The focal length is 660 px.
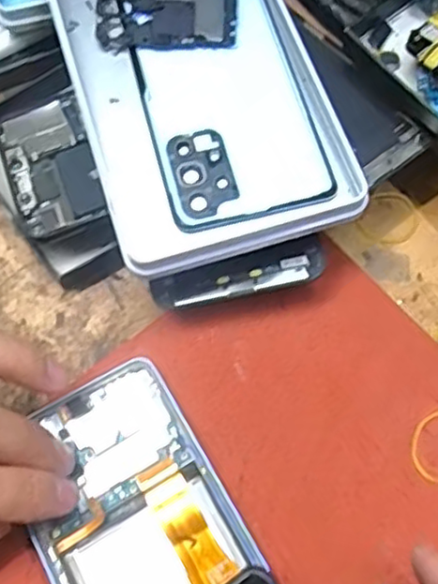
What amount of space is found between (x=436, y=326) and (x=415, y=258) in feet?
0.110

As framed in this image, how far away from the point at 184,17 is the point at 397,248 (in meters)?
0.145

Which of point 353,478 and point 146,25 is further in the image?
point 146,25

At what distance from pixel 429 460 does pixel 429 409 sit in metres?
0.021

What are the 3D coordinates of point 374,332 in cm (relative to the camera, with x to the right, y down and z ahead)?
(6.8, 1.7, 29.2)

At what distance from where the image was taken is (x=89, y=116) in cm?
29.0

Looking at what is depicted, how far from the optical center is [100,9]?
0.304 m

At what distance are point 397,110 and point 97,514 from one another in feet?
0.702

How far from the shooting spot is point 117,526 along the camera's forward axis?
259 millimetres

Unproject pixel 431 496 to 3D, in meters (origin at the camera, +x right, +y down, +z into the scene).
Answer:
(0.085, 0.081, 0.268)

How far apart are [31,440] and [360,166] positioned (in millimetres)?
172

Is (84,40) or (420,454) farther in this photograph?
(84,40)

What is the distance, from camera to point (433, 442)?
0.275 meters

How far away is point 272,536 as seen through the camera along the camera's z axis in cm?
26.3

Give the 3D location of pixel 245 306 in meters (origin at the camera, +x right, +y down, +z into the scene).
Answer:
(0.012, 0.007, 0.297)

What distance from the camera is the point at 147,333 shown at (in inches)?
11.53

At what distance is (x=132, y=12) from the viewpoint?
0.303 meters

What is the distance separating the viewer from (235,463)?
27.3cm

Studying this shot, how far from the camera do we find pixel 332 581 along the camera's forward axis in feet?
0.843

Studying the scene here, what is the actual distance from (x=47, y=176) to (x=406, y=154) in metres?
0.162

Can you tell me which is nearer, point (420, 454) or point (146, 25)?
point (420, 454)
